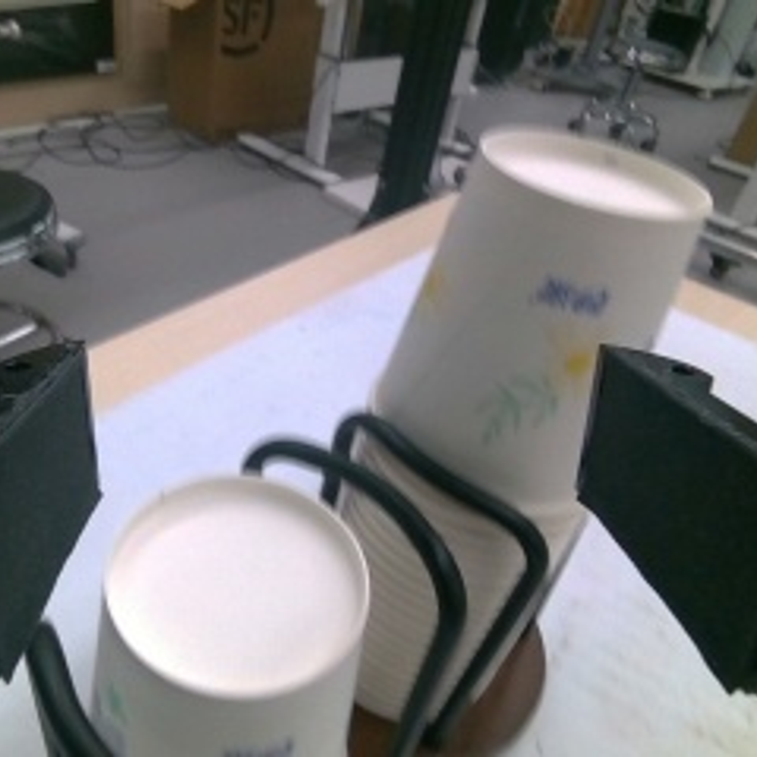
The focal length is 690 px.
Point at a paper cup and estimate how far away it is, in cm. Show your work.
Location: (238, 581)
Opposite edges: (106, 609), (361, 628)
Size in pixels = √((361 − 106)² + (628 − 609)²) = 256 px
Actual size ≈ 4.9 cm
Depth = focal length × actual size ÷ size in pixels = 690 × 4.9 ÷ 256 = 13.2 cm
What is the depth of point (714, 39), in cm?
433.0
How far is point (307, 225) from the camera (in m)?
2.09
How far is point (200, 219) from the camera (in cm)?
204.3
